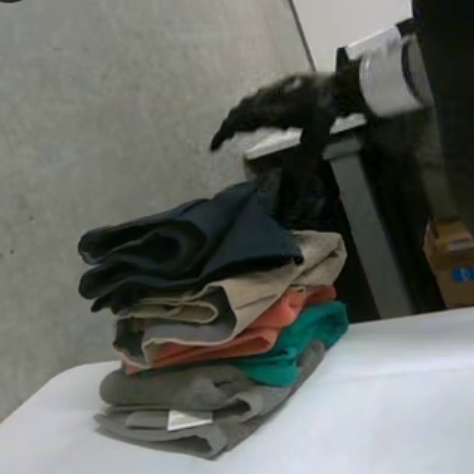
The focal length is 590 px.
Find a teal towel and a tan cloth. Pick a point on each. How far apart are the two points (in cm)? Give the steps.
Teal towel: pixel (324, 322), depth ≈ 65.4 cm
Tan cloth: pixel (243, 297), depth ≈ 54.9 cm
Difference in the image plane ≈ 11.3 cm
Depth difference = 65.4 - 54.9 = 10.5 cm
Distance = √(difference in the image plane² + depth difference²) = √(11.3² + 10.5²) = 15.4 cm
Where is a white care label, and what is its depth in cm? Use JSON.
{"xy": [178, 421], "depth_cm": 58.0}
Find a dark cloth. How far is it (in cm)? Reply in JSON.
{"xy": [184, 248], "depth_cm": 56.8}
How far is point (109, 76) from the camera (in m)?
1.284
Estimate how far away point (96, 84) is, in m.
1.232
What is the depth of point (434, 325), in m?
0.641
